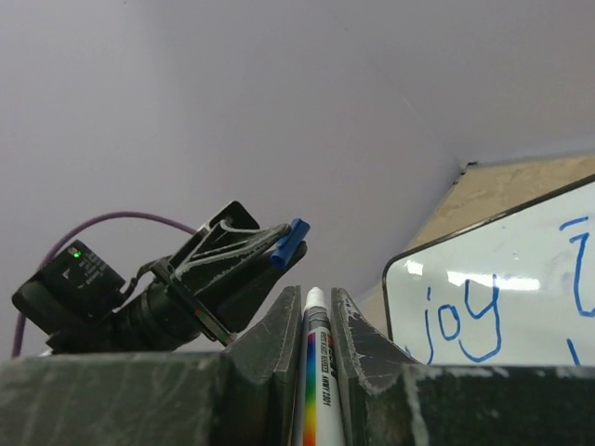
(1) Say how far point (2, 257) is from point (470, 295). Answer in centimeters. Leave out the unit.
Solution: 71.2
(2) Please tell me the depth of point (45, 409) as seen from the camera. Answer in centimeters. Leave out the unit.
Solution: 3.3
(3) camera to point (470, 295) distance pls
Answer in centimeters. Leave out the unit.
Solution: 35.2
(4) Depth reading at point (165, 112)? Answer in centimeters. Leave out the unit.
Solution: 73.9
